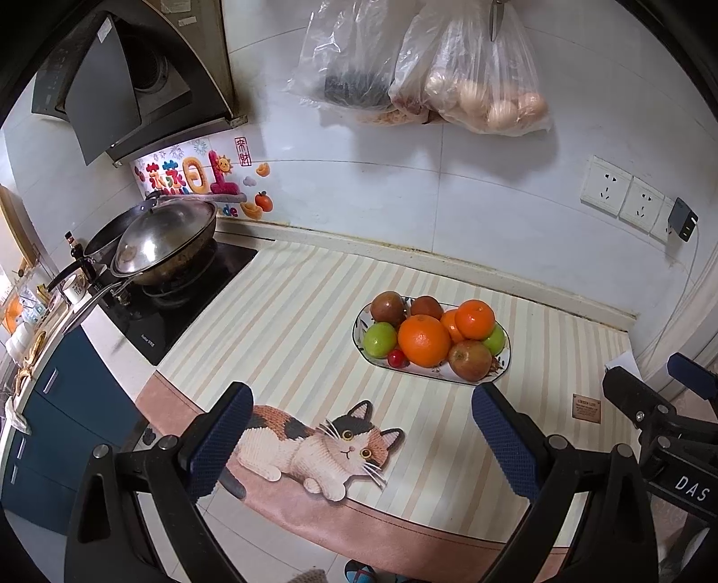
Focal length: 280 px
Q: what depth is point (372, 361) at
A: around 43.6 cm
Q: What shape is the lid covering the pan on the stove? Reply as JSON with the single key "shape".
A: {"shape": "round"}
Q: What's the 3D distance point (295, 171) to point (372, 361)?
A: around 45.7 cm
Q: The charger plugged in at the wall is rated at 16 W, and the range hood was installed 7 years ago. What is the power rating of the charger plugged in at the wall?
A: 16 W
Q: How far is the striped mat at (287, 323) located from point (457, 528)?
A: around 47.5 cm
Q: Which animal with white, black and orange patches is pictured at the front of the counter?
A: a cat
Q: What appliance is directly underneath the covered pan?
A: a black cooktop
